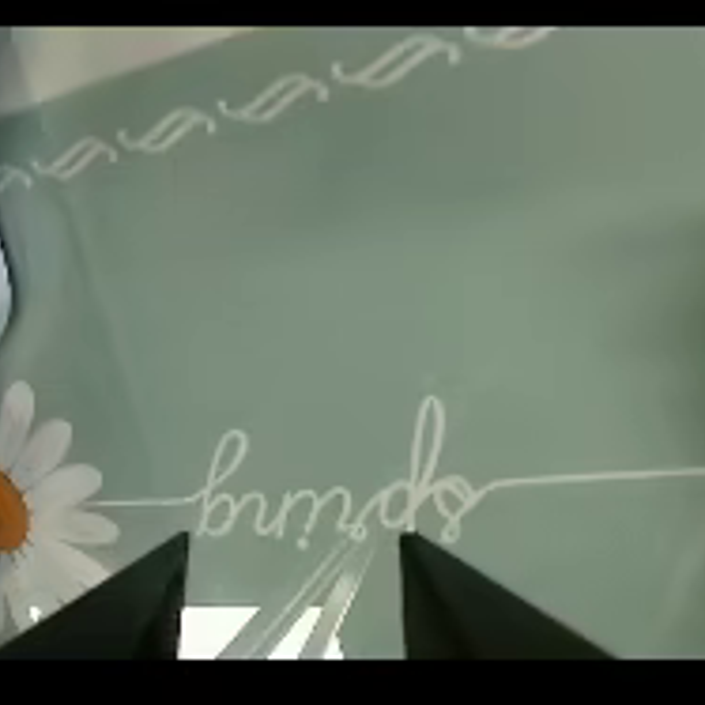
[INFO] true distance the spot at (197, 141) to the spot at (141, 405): 0.092 m.
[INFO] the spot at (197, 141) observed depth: 0.244 m.
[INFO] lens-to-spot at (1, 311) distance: 0.286 m.
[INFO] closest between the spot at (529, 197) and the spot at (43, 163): The spot at (529, 197).
